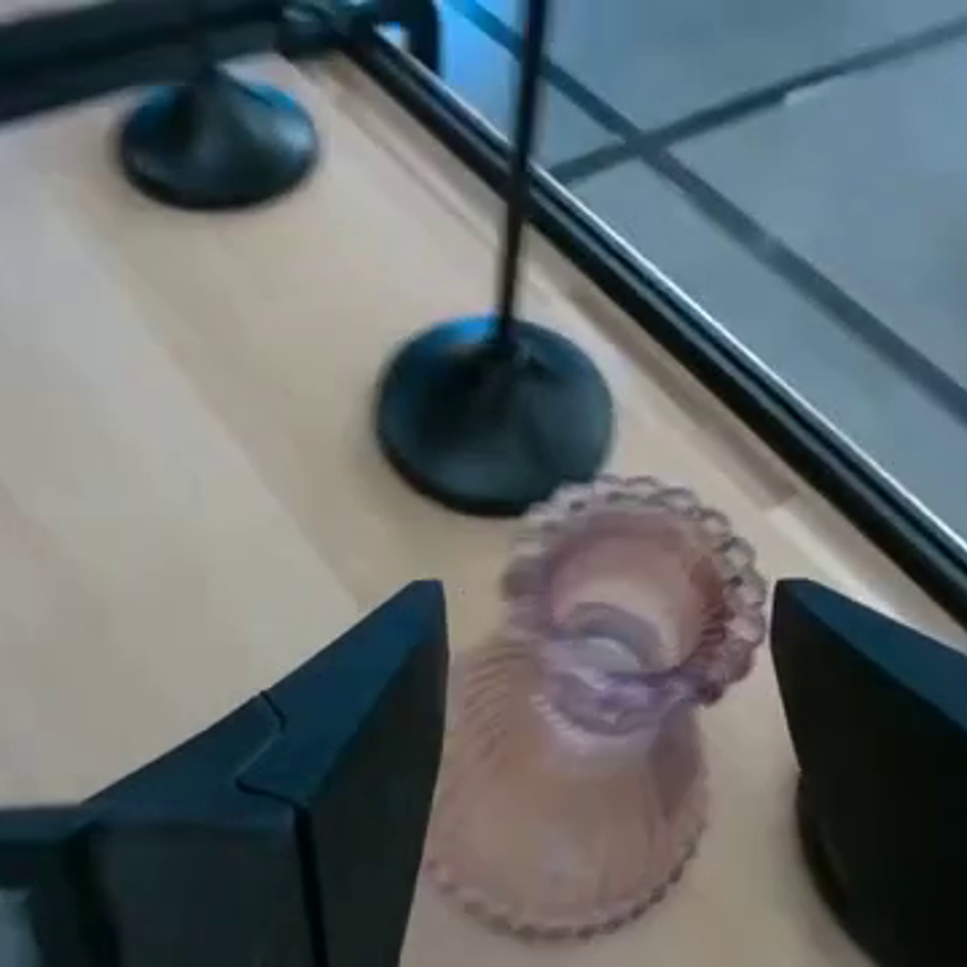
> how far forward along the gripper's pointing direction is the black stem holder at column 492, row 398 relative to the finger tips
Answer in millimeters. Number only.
131
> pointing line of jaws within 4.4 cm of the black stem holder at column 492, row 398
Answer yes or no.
Yes.
